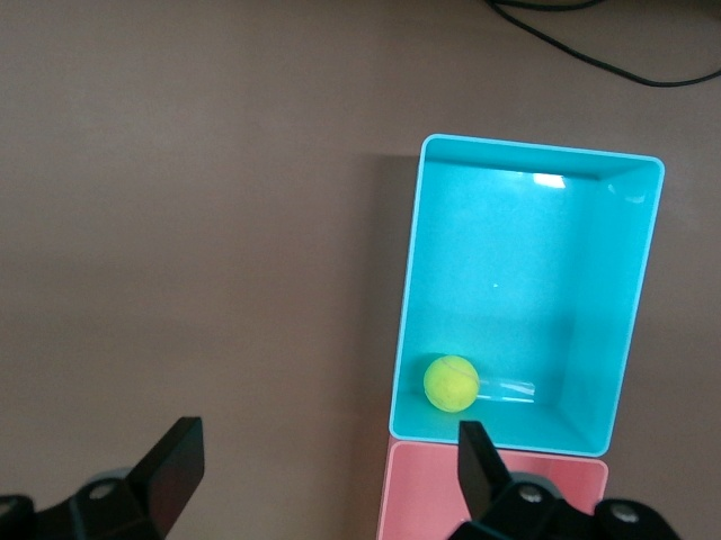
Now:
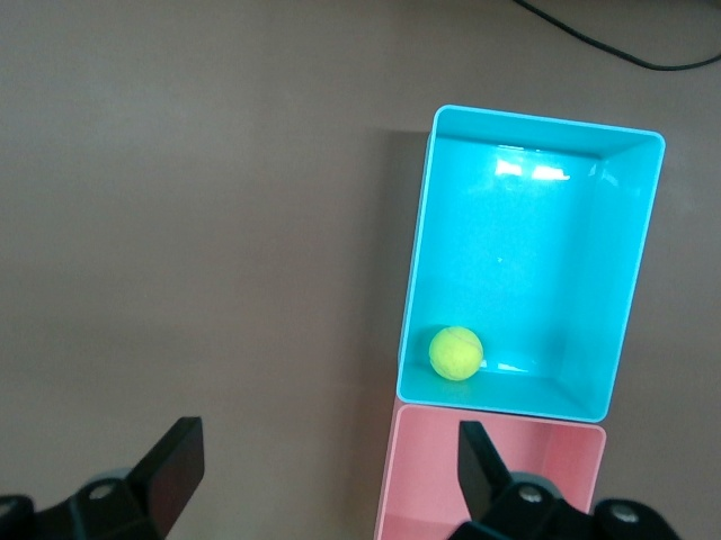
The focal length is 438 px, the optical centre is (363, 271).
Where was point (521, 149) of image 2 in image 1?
[514, 171]
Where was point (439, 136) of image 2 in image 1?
[429, 161]
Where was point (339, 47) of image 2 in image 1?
[324, 71]
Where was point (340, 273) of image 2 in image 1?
[331, 302]
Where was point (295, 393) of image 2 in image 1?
[288, 424]
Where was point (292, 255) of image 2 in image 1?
[281, 285]
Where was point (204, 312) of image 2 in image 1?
[193, 343]
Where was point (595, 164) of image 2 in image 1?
[593, 185]
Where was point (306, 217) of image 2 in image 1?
[295, 246]
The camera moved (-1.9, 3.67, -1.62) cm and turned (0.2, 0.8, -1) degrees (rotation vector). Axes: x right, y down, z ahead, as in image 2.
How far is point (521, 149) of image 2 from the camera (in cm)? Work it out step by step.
In image 1: (514, 171)
Lens distortion: small
Corrected for the turn = (514, 171) rotated by (-0.2, -0.8, 1) degrees = (509, 176)
Disparity in y = 176 - 149 = 27 px
Pixels from centre = 176 - 271 = -95 px
Depth = (focal length * move down - pixels from centre * move ahead) / disparity = (438 * 3.67 - (-95) * (-1.62)) / 27 = (1607.46 - 153.9) / 27 = 1453.56 / 27 = 53.8 cm
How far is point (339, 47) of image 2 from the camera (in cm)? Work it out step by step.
In image 1: (324, 71)
Lens distortion: small
Corrected for the turn = (324, 71) rotated by (-0.2, -0.8, 1) degrees = (321, 72)
Disparity in y = 72 - 47 = 25 px
Pixels from centre = 72 - 271 = -199 px
Depth = (focal length * move down - pixels from centre * move ahead) / disparity = (438 * 3.67 - (-199) * (-1.62)) / 25 = (1607.46 - 322.38) / 25 = 1285.08 / 25 = 51.4 cm
